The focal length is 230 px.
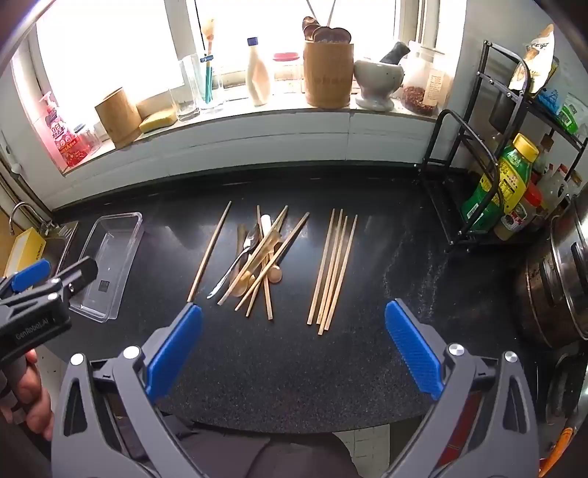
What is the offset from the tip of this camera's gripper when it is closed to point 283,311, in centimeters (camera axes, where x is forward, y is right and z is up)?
(22.8, -2.1, -7.8)

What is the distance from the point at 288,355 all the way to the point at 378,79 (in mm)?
499

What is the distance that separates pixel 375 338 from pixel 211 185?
0.495 meters

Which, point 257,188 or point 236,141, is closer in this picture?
point 236,141

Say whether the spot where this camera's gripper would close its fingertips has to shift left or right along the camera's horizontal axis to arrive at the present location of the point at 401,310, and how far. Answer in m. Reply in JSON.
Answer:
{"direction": "right", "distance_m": 0.050}

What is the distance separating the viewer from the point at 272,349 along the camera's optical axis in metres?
0.324

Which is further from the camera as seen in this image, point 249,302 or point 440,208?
point 440,208

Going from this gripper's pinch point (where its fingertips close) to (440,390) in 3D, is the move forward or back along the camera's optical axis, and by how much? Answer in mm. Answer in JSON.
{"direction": "back", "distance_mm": 77}

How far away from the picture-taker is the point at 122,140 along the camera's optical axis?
1.255 ft

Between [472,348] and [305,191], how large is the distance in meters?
0.482

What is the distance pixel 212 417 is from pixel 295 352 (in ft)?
0.598

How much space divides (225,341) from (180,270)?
0.172 meters

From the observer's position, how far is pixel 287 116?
398mm

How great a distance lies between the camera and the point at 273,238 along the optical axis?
41.4 cm

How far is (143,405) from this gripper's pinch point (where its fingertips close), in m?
0.100

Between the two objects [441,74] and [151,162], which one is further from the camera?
[151,162]

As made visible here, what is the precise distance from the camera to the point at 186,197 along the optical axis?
0.516 metres

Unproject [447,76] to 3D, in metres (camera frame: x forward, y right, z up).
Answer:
(0.290, 0.314, 0.340)

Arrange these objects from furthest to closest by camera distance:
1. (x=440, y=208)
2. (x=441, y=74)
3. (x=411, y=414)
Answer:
(x=440, y=208) > (x=441, y=74) > (x=411, y=414)

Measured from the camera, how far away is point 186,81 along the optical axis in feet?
1.191

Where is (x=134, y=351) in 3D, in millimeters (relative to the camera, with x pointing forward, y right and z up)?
(61, -61, -42)

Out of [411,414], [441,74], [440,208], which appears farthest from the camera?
[440,208]

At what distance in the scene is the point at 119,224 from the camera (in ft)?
1.512

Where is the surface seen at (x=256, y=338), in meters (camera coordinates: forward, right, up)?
(0.334, -0.062, -0.155)

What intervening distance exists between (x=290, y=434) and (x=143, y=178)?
2.213 feet

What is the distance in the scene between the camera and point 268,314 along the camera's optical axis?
13.67 inches

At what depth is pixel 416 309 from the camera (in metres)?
0.340
